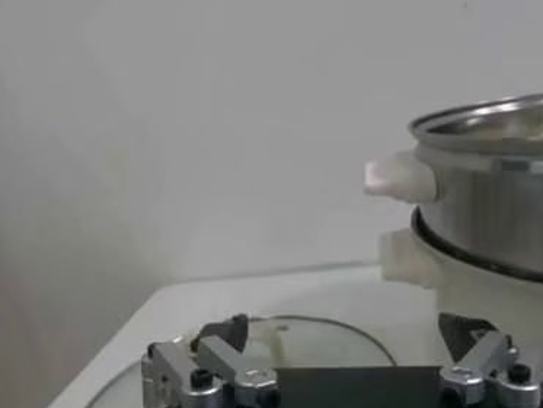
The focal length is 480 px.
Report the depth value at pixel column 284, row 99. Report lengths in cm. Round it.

It's 64 cm away.

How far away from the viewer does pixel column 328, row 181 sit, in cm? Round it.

About 66 cm from the camera.

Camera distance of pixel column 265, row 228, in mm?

I'd estimate 696 mm.

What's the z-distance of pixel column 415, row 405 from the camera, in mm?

It's 146 mm away.

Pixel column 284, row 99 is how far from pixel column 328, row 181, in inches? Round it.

About 5 in apart.

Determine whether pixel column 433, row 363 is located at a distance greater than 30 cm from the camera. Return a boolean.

True

